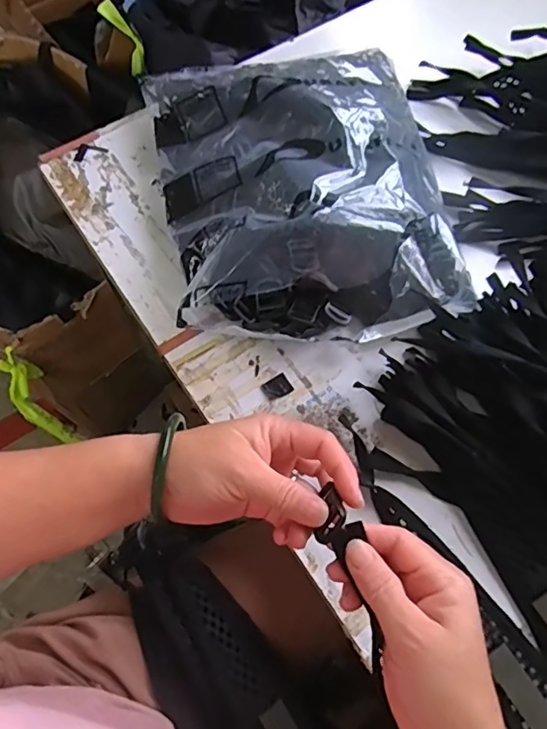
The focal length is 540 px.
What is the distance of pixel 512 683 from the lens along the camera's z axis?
0.39 m

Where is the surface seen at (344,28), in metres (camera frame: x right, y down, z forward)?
(0.089, -0.417, 0.670)

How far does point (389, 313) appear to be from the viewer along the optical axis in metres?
0.48

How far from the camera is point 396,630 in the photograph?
289mm

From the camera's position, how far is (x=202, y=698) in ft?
1.40

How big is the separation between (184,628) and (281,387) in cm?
21.5

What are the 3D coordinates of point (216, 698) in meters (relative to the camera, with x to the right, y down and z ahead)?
(-0.045, 0.264, 0.427)

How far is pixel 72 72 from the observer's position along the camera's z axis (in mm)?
957

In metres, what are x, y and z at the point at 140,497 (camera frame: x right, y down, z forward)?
(-0.084, 0.084, 0.341)

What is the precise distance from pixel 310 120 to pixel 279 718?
0.52 metres

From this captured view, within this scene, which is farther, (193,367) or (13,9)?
(13,9)

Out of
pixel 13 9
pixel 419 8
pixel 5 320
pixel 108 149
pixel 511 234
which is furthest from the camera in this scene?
pixel 13 9

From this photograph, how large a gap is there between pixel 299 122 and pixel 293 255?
0.15 metres

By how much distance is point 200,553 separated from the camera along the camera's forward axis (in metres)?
0.46

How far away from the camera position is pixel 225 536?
0.47 meters

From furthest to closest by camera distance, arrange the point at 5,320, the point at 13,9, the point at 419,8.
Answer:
the point at 13,9 → the point at 5,320 → the point at 419,8

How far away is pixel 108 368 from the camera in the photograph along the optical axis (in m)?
0.94

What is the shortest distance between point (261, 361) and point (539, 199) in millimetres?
306

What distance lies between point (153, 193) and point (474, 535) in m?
0.44

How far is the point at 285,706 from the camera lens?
42.1 centimetres

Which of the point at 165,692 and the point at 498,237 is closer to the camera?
the point at 165,692

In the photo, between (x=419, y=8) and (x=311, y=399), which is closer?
(x=311, y=399)

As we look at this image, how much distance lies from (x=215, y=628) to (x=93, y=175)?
454mm
